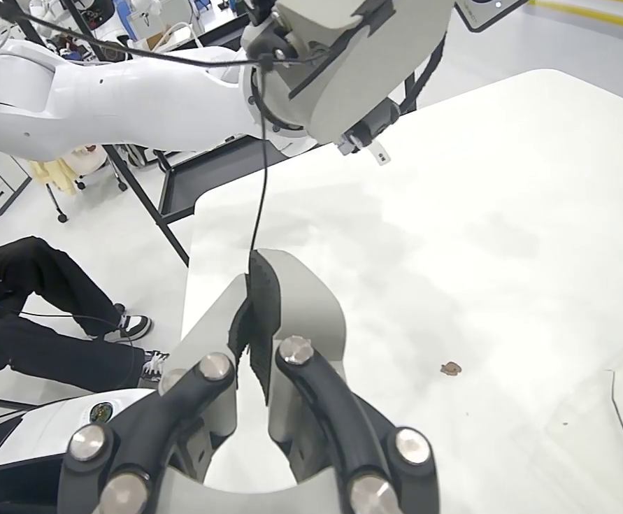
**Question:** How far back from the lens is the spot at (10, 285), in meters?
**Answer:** 0.861 m.

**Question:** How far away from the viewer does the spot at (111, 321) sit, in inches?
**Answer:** 42.7 in.

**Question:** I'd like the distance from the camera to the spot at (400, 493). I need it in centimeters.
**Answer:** 6.6 cm.

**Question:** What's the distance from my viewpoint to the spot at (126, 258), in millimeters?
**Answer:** 1526 mm.

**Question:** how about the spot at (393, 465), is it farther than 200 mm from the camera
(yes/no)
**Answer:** No.

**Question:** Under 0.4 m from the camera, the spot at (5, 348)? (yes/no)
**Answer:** No.

